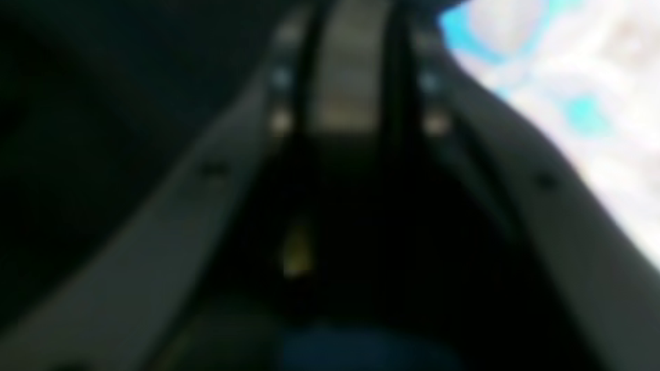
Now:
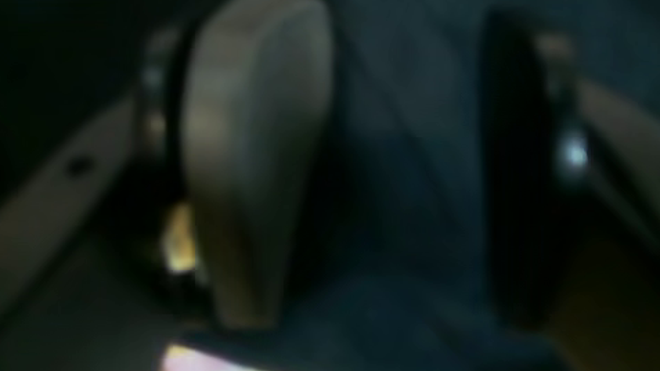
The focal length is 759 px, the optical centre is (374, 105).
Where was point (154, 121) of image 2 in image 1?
on the gripper
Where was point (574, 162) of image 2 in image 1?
on the gripper
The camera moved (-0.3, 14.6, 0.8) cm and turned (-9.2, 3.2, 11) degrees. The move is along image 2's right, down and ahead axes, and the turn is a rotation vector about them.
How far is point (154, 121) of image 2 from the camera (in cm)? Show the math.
Match in image 1: it moves with the camera, so can't triangulate
Estimated depth ≈ 8.9 cm
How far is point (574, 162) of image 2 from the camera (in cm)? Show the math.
Match in image 1: it moves with the camera, so can't triangulate
Estimated depth ≈ 8.6 cm
